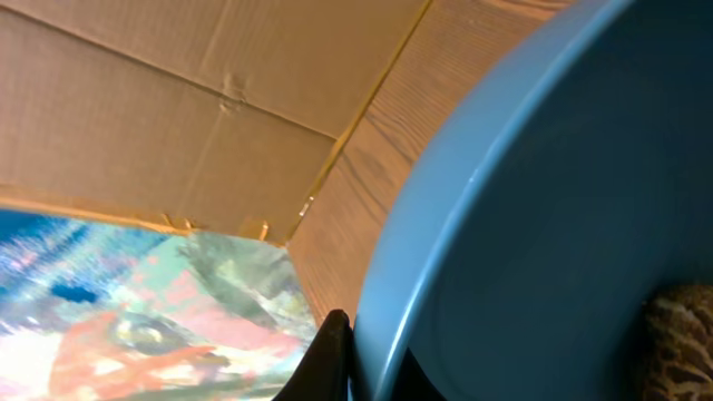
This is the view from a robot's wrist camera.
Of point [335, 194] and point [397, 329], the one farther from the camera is point [335, 194].
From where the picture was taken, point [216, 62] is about 426mm away.
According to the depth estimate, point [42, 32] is 344mm from the camera.
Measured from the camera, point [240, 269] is 644mm away.
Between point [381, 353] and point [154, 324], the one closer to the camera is point [381, 353].
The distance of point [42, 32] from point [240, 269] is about 422mm.
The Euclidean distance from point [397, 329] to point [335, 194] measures 490mm.
